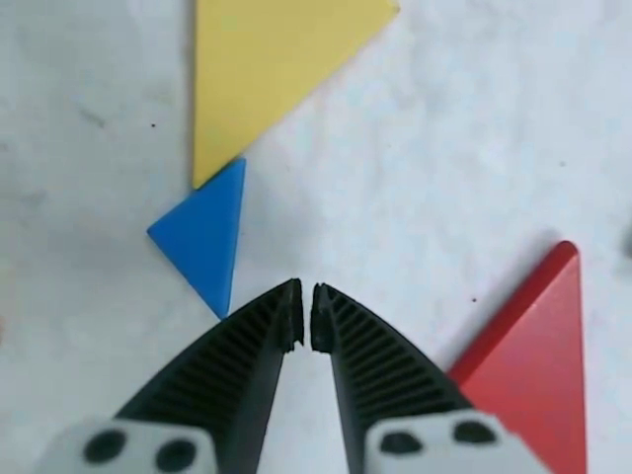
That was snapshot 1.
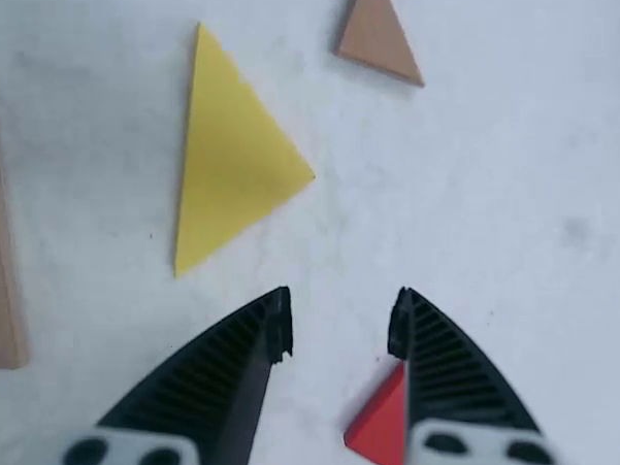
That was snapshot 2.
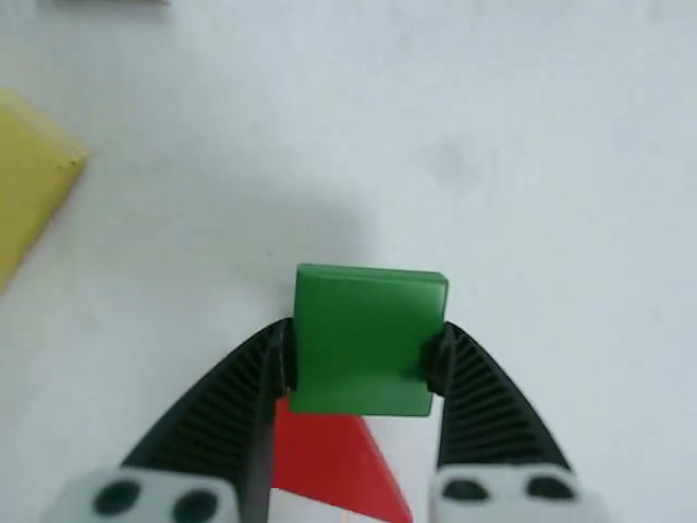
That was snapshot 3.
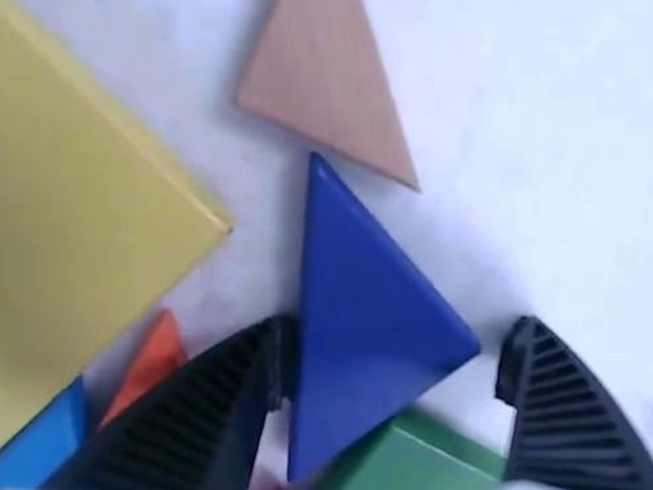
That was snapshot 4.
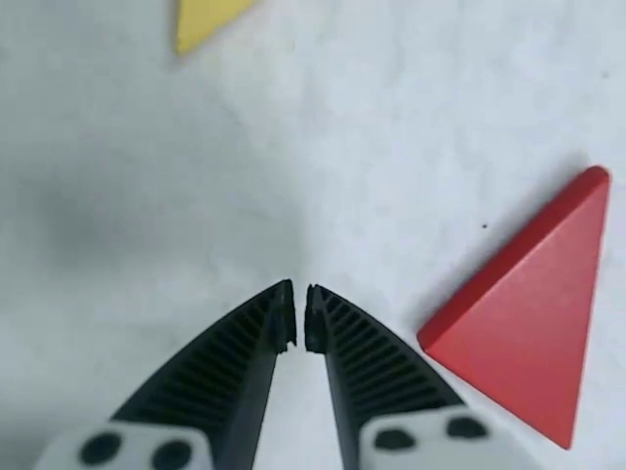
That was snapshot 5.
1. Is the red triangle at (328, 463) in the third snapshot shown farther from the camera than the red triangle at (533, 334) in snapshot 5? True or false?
true
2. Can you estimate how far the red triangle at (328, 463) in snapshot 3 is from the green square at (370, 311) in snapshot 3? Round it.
~3 inches
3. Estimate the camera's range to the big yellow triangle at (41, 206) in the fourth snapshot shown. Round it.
~4 inches
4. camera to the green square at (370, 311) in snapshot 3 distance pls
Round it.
~5 inches
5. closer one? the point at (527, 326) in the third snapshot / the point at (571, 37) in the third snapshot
the point at (571, 37) in the third snapshot
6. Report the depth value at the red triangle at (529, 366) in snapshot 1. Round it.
~5 inches
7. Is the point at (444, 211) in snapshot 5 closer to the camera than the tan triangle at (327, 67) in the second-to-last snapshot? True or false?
false
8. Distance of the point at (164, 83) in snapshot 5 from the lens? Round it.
~4 inches
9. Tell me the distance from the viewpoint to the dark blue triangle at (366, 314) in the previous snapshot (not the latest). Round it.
~4 inches
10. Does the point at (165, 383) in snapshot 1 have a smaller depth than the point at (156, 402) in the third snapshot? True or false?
true
